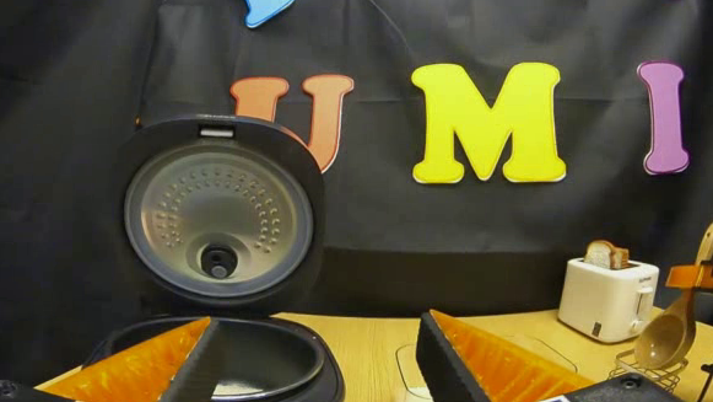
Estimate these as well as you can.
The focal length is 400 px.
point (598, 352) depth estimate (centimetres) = 51.8
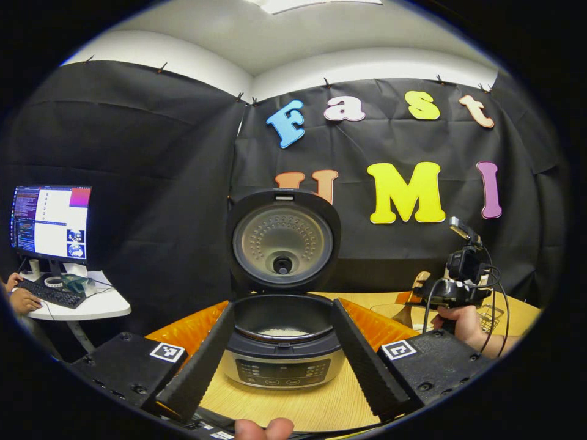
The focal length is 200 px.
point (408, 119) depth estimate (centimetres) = 68.2
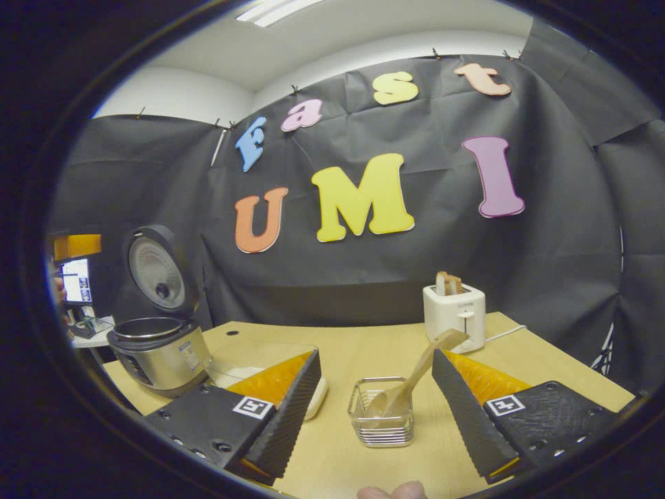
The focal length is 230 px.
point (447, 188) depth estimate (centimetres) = 61.2
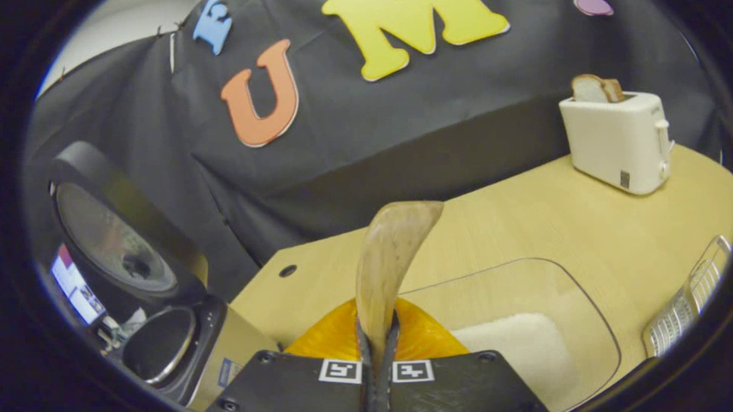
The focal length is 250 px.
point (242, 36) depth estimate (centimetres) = 56.4
